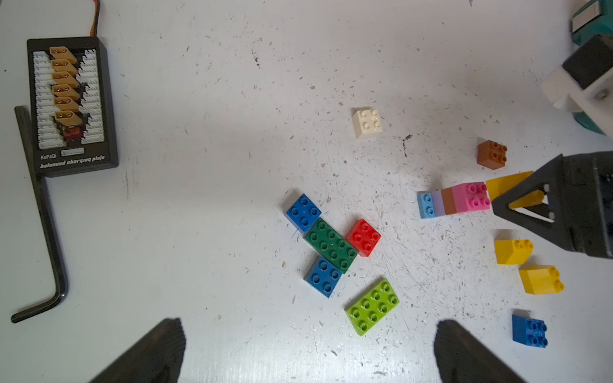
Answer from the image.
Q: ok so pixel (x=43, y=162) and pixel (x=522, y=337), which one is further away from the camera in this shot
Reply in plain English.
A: Given pixel (x=43, y=162) and pixel (x=522, y=337), the farther one from the lens is pixel (x=522, y=337).
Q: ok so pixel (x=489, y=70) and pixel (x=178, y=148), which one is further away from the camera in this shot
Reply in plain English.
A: Given pixel (x=489, y=70) and pixel (x=178, y=148), the farther one from the lens is pixel (x=489, y=70).
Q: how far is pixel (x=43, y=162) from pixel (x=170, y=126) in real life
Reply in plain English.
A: From pixel (x=170, y=126) to pixel (x=43, y=162) it is 12.2 centimetres.
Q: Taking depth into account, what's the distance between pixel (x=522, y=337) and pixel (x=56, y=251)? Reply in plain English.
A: A string stretched from pixel (x=522, y=337) to pixel (x=56, y=251) would measure 55.3 centimetres.
